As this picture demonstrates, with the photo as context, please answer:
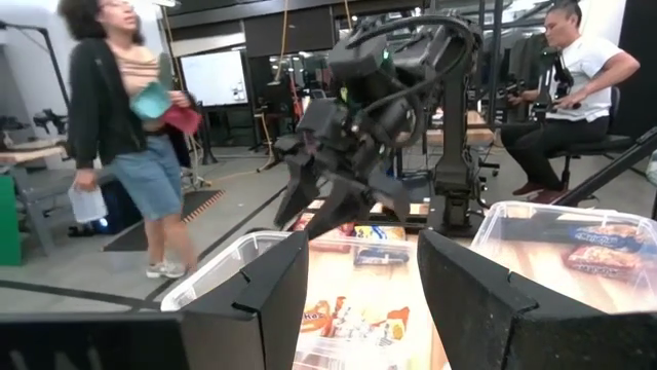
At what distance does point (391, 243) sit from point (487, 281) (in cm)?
35.9

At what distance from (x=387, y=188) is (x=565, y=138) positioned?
95.49 inches

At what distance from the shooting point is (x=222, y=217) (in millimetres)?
3238

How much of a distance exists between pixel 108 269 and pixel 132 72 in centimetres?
157.4

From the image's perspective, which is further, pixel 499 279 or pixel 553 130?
pixel 553 130

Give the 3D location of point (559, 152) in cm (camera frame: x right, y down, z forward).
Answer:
(160.0, -24.7, 230.4)

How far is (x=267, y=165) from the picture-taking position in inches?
190.61

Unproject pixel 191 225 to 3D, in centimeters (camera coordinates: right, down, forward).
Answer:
(-131.7, 35.3, 310.8)

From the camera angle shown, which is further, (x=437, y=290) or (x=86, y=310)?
(x=86, y=310)

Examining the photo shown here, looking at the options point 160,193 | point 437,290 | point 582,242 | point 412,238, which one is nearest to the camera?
point 437,290

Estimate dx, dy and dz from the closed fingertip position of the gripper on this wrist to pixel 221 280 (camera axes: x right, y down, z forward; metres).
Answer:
(-0.149, 0.096, 0.305)

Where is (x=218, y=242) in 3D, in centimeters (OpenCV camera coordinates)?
(-93.7, 44.6, 273.5)

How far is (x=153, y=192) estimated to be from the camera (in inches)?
72.89

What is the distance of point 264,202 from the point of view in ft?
11.53

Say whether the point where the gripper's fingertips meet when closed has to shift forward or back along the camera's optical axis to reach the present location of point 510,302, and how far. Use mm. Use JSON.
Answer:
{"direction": "back", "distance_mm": 49}

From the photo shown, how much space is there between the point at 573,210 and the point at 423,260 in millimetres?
482

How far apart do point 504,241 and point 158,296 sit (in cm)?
216.6

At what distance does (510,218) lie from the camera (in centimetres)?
50.7

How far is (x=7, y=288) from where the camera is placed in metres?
2.31

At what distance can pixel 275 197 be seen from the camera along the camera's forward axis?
3.64 metres

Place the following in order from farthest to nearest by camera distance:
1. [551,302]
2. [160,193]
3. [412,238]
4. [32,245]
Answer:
[32,245] > [160,193] > [412,238] > [551,302]

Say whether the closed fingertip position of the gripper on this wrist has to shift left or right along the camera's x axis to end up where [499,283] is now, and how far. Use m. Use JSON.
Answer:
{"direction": "right", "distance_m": 0.025}

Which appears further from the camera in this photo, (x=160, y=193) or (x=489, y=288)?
(x=160, y=193)

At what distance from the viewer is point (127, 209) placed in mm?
3174

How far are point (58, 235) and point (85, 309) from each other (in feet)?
5.24

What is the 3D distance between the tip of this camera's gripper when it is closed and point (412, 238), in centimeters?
67.9

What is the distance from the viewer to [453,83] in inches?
24.21
